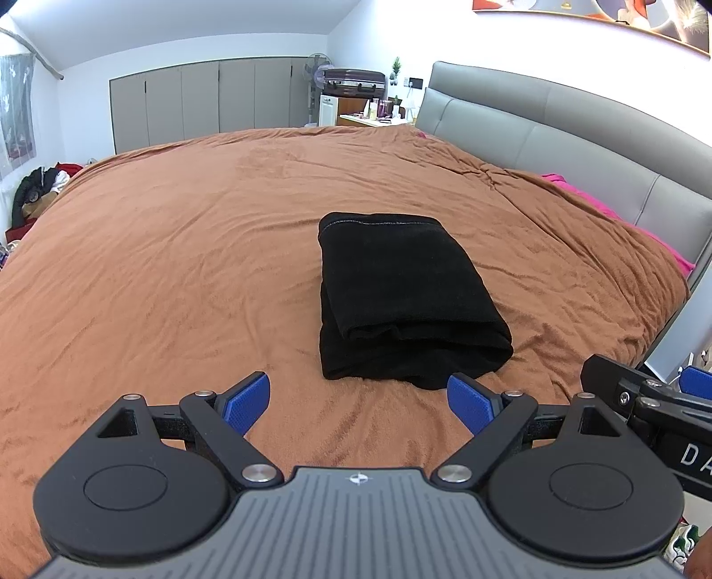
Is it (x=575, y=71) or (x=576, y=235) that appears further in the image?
(x=575, y=71)

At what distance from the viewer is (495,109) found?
139.3 cm

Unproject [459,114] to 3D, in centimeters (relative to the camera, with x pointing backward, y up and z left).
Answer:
(-155.4, 96.7, -55.7)

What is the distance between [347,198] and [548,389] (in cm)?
62.5

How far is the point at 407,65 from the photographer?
2069mm

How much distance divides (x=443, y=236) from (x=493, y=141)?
1208mm

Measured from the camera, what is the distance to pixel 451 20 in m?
1.530

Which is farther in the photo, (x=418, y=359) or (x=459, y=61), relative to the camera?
(x=459, y=61)

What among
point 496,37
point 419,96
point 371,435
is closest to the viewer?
point 371,435

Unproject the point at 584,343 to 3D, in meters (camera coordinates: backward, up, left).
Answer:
(-0.428, -0.076, -0.355)

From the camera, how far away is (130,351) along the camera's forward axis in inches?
14.73

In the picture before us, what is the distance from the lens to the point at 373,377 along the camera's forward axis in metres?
0.356

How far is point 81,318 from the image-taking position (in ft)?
1.290

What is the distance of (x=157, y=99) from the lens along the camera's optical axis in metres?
2.578

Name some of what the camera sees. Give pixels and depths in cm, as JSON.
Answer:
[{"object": "black pants", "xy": [403, 298], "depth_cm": 36.6}, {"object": "wrinkled brown bedspread", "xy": [178, 249], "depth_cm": 57.3}]

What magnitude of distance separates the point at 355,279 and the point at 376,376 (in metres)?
0.113

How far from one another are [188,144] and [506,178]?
51.67 inches

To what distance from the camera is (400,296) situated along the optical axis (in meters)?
0.367
